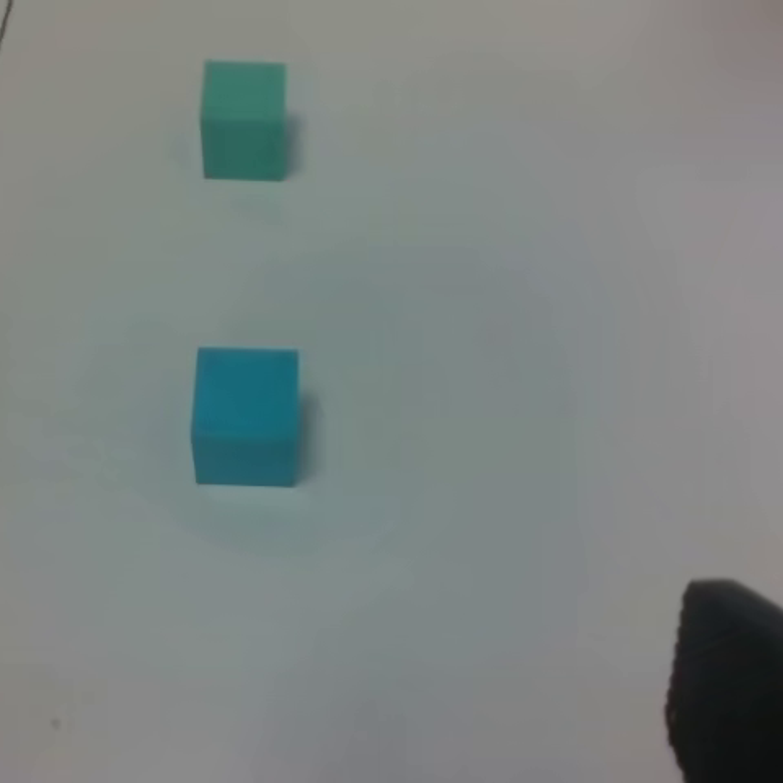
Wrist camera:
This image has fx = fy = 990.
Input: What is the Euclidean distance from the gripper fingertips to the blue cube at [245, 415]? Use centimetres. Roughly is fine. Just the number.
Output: 26
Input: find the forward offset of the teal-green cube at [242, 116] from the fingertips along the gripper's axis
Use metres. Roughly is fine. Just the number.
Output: 0.39
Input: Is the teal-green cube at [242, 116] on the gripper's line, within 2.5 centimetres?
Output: yes
